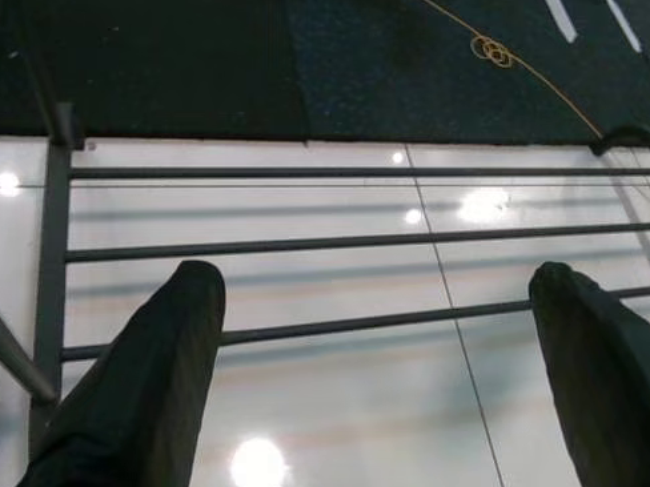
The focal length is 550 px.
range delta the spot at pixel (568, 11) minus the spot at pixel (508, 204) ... 20.9 centimeters
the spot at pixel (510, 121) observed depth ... 99.0 centimeters
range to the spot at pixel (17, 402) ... 61.2 centimeters
